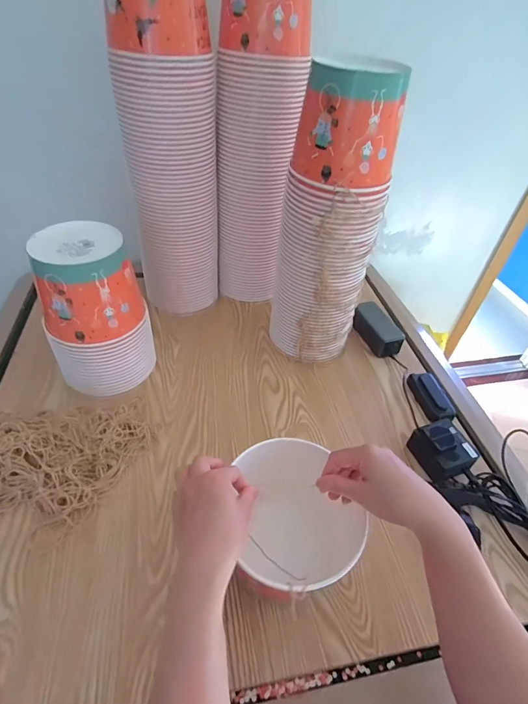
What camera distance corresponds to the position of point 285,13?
22.29 inches

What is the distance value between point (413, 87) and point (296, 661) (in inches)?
61.12

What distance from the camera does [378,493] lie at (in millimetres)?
357

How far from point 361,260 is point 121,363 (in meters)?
0.434

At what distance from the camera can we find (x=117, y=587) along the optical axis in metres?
0.457

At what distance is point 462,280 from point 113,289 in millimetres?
1225

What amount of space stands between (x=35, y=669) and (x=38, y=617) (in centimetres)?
4.9

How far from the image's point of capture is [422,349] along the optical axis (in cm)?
82.5

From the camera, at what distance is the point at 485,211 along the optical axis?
1216 mm

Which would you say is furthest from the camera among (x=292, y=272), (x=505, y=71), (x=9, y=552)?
(x=505, y=71)

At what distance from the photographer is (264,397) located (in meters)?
0.686

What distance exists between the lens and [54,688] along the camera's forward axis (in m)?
0.390

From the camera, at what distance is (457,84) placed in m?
1.154

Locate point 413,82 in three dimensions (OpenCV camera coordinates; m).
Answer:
(0.496, -0.896, 1.250)

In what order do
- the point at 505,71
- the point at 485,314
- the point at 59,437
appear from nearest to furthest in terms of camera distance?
the point at 59,437, the point at 505,71, the point at 485,314

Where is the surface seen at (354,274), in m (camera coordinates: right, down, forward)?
(0.154, -0.132, 0.643)

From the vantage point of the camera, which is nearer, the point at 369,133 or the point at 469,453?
the point at 369,133

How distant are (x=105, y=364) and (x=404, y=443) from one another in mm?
510

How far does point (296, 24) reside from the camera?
587mm

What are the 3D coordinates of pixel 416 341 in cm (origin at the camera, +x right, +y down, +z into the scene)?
(34.1, -2.3, 84.0)

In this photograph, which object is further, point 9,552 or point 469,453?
point 469,453

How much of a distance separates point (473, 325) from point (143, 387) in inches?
79.96

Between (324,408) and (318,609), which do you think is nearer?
(318,609)
